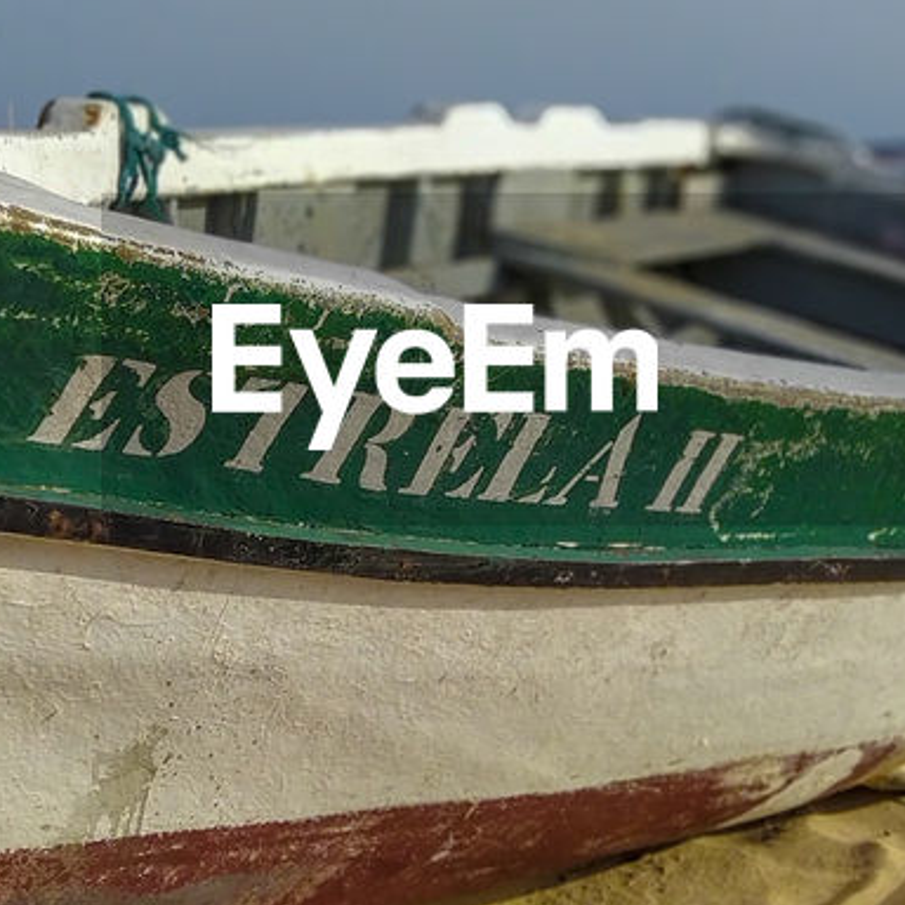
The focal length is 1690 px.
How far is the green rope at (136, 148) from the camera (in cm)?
291.4
